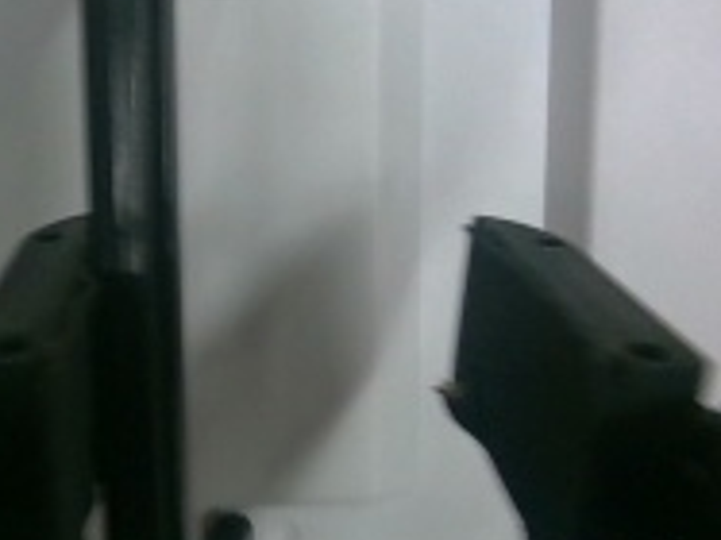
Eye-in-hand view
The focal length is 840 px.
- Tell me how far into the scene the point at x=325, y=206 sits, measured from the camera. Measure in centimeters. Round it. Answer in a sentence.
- Judging by eye, the point at x=325, y=206 is 13 cm from the camera.
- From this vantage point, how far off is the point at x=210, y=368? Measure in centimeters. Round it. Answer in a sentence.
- The depth of the point at x=210, y=368 is 13 cm.
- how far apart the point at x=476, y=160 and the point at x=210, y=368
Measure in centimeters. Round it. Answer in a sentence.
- The straight-line distance between the point at x=476, y=160 and the point at x=210, y=368 is 5 cm.
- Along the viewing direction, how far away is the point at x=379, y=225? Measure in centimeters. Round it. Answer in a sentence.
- Looking through the camera, the point at x=379, y=225 is about 13 cm away.
